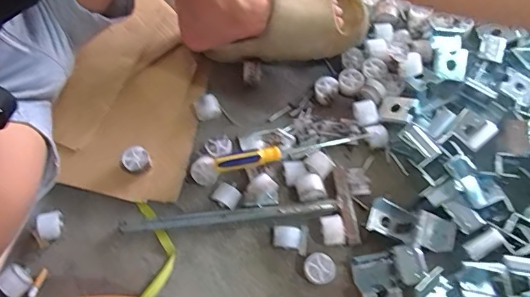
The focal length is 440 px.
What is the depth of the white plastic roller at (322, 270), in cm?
55.0
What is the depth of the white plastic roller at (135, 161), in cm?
59.7
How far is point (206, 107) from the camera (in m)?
0.628
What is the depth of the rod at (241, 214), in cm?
58.3
